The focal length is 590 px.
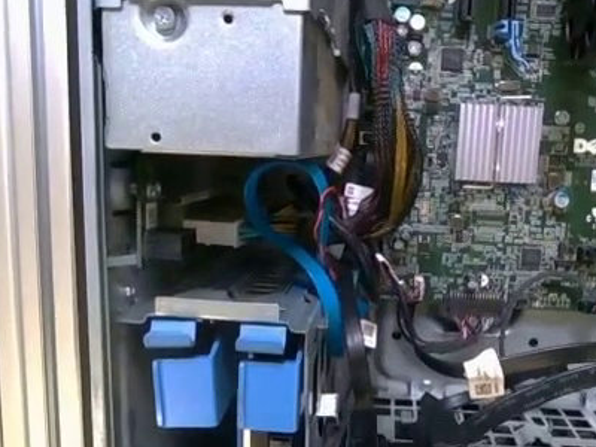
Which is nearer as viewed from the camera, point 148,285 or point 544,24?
point 148,285

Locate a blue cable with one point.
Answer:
[312,265]

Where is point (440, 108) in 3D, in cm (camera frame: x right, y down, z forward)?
(7.6, -6.2, 31.4)

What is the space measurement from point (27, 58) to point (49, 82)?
0.02 m

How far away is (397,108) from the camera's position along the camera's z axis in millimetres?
244

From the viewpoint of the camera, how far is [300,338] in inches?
8.17

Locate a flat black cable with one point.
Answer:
(577, 368)

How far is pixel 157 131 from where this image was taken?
0.626 ft

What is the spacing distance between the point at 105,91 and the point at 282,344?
0.10 metres

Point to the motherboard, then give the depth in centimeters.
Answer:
(577, 112), 30.3 centimeters

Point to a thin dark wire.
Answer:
[364,382]

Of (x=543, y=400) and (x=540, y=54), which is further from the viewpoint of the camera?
(x=540, y=54)

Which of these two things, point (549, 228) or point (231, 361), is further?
point (549, 228)

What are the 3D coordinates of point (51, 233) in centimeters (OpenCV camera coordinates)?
(-15.3, 0.6, 38.1)

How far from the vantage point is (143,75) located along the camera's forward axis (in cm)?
18.9

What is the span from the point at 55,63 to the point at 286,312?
9.61 inches

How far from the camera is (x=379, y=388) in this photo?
1.133ft

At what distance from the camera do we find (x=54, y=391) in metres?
0.40

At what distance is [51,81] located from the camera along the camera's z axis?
36.9 cm

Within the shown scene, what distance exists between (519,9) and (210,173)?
181 millimetres

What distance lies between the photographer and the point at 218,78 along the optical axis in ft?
0.61
